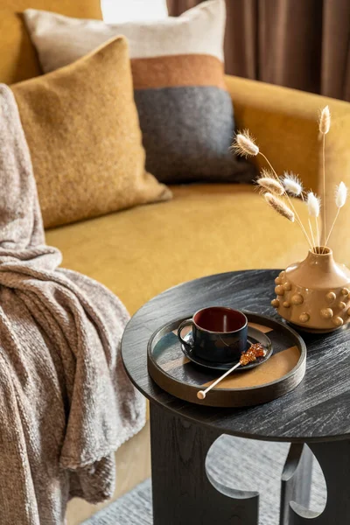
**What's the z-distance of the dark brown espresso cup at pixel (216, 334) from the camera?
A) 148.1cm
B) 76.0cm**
A)

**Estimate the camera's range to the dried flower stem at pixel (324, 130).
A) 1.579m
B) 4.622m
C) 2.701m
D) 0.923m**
A)

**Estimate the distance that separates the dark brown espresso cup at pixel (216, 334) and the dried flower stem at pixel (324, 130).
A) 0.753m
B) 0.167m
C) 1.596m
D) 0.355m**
D)

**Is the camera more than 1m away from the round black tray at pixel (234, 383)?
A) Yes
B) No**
A)

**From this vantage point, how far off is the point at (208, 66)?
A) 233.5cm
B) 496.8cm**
A)

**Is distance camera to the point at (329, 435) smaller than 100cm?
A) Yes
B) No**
B)

